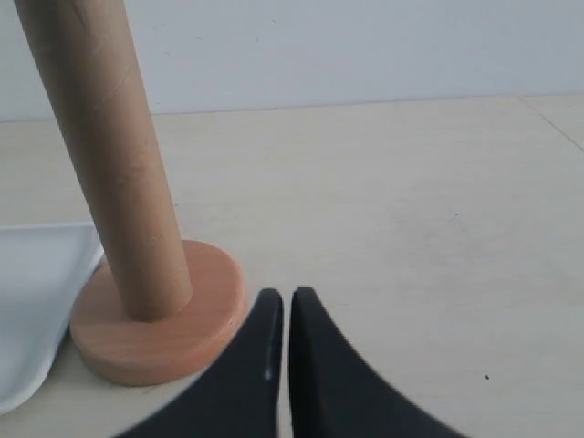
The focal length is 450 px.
For this image, is the camera closer to the spot at 487,126 or not, when compared with the tube at 114,155? Answer: no
For this image, is the camera closer to the spot at 509,397 or not, when compared with the spot at 372,261? Answer: yes
For this image, is the camera closer to the spot at 132,98 or not, when compared with the spot at 46,15? Answer: no
For this image, is the camera closer to the spot at 31,285 or not, when compared with the spot at 371,214? Answer: yes
